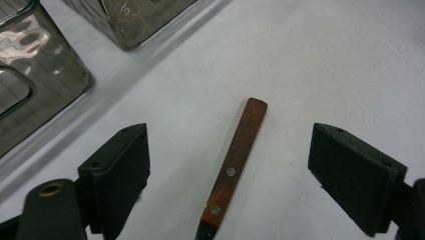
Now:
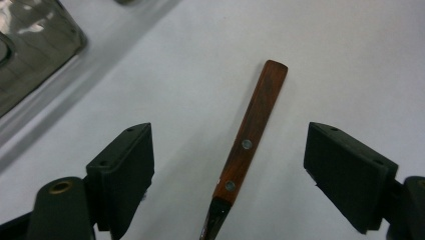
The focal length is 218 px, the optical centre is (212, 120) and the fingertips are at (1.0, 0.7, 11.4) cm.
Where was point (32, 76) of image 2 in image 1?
[45, 111]
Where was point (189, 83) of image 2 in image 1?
[182, 117]
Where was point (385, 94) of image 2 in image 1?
[355, 127]
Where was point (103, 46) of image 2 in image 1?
[108, 85]
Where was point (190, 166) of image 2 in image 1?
[181, 192]
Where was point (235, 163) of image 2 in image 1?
[220, 189]
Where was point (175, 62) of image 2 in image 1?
[170, 99]
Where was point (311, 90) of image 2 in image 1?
[289, 123]
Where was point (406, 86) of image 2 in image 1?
[373, 120]
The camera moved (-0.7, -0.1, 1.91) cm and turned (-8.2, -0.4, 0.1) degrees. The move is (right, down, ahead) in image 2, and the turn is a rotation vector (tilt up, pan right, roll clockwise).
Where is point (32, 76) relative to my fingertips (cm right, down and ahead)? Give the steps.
Same point in image 1: (45, 111)
Lens distortion: small
Without the rotation = (45, 111) rotated by (8.2, 0.4, -0.1) degrees = (45, 80)
Disparity in x = 45 − 32 = 13 px
Pixels from centre = 45 − 212 = -167 px
Depth = (focal length × move right − pixels from centre × move ahead) ÷ disparity = (218 × (-0.7) − (-167) × 1.91) ÷ 13 = (-152.6 − (-318.97)) ÷ 13 = 166.37 ÷ 13 = 12.8 cm
Right of the camera = (x − centre x) × depth ÷ focal length = (32 − 212) × 12.8 ÷ 218 = -10.6 cm
Down from the camera = (y − centre y) × depth ÷ focal length = (76 − 120) × 12.8 ÷ 218 = -2.6 cm
Offset = (right, down, depth) − fingertips = (-10.6, -2.6, 12.8) − (1.0, 0.7, 11.4) = (-11.6, -3.3, 1.4) cm
Between the fingers? no
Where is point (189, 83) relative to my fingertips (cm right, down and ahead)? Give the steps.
Same point in image 1: (182, 117)
Lens distortion: small
Without the rotation = (182, 117) rotated by (8.2, 0.4, -0.1) degrees = (183, 86)
Disparity in x = 183 − 189 = -6 px, too small to triangulate
Depth by eye ≈ 14.9 cm
Right of the camera = (x − centre x) × depth ÷ focal length = (189 − 212) × 14.9 ÷ 218 = -1.6 cm
Down from the camera = (y − centre y) × depth ÷ focal length = (83 − 120) × 14.9 ÷ 218 = -2.5 cm
Offset = (right, down, depth) − fingertips = (-1.6, -2.5, 14.9) − (1.0, 0.7, 11.4) = (-2.6, -3.2, 3.5) cm
Between the fingers? no
